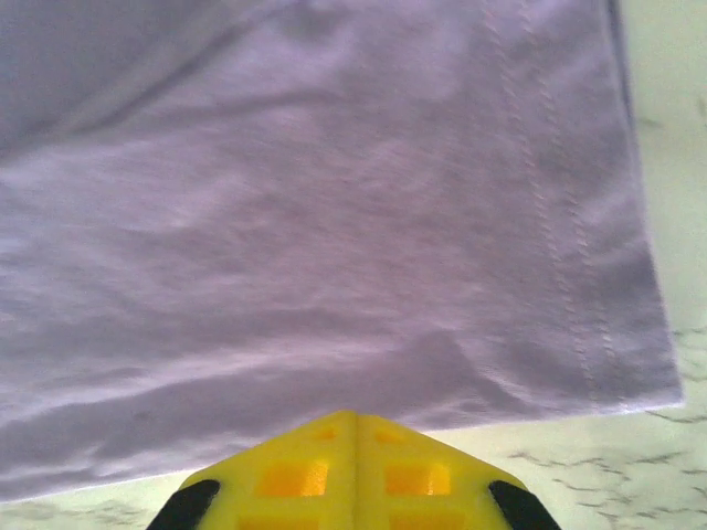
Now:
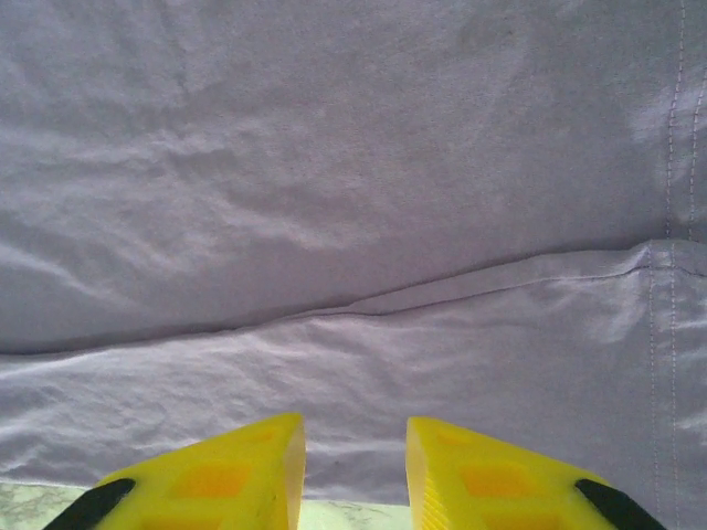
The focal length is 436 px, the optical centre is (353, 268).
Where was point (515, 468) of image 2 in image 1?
on the gripper
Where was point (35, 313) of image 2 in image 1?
out of view
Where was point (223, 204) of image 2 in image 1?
out of view
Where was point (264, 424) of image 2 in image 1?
on the gripper
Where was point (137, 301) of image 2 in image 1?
out of view
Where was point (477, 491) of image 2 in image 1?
on the gripper
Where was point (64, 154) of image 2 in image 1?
out of view
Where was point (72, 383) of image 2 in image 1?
out of view
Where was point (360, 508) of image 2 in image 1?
out of view
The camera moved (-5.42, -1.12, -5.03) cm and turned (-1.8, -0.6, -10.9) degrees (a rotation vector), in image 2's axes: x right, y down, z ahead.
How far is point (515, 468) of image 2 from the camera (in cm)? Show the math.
Same point in image 1: it moves with the camera, so can't triangulate
Depth by eye ≈ 7.0 cm
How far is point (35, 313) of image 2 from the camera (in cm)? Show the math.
Same point in image 1: out of view, so can't triangulate
Depth by eye ≈ 23.7 cm
